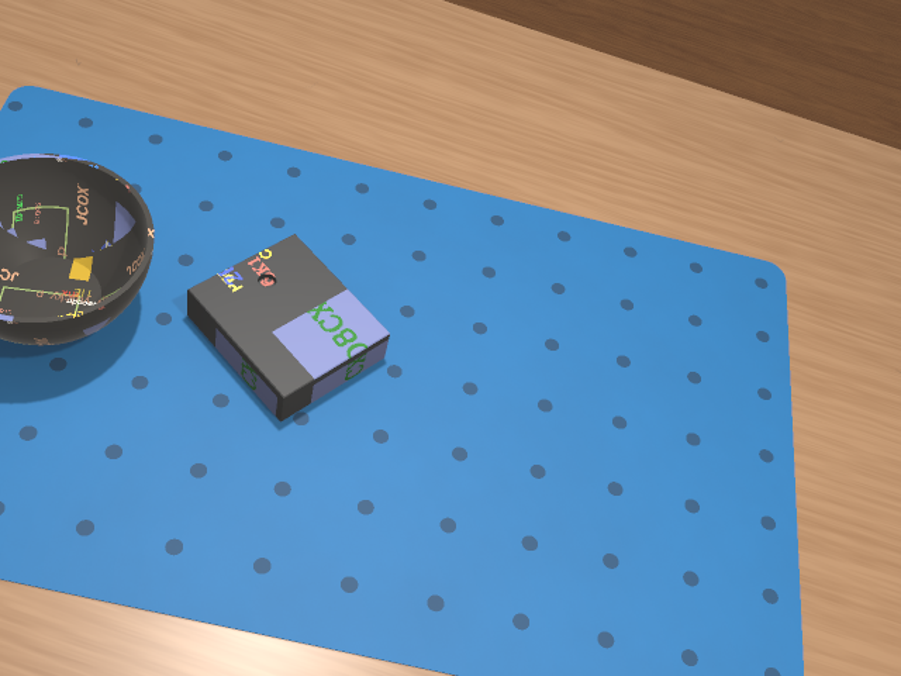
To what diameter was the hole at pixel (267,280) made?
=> 0.9 centimeters.
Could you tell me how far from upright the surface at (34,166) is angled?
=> 6°.
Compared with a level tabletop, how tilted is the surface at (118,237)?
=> 60°.
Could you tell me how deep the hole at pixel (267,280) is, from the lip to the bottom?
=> 0.4 centimeters.
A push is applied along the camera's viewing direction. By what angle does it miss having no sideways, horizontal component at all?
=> 37°.
